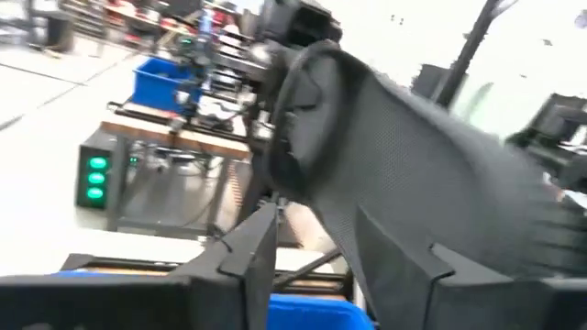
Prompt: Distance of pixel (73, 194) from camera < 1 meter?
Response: no

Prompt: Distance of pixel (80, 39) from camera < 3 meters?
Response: no

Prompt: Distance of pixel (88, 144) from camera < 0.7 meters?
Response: no

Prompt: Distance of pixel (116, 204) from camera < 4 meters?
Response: yes

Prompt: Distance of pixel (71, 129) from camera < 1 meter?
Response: no

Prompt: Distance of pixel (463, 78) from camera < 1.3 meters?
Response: yes

